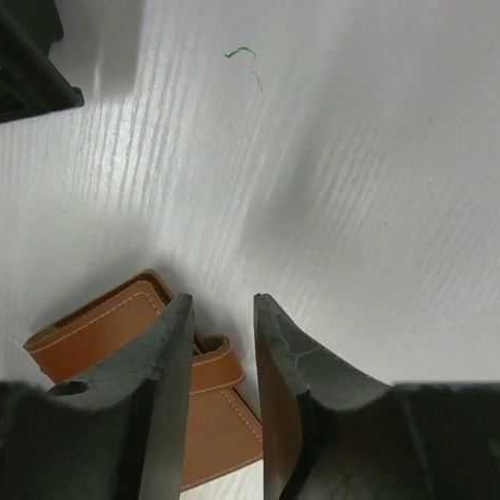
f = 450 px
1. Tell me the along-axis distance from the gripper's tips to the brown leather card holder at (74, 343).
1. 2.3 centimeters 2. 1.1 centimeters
2. 1.1 centimeters
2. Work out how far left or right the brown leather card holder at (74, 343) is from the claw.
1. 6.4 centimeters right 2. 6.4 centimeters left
2. 6.4 centimeters left
